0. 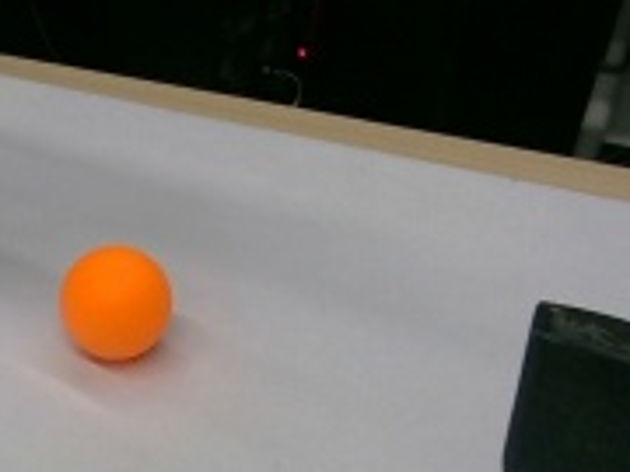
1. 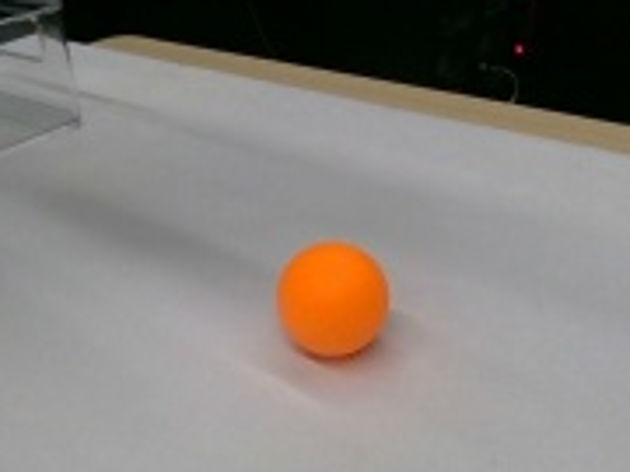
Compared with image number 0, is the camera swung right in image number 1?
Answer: No
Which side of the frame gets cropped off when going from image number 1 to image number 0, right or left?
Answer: Left
